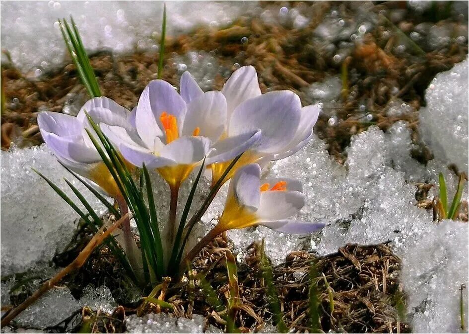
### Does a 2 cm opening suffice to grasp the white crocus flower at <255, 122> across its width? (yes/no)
no

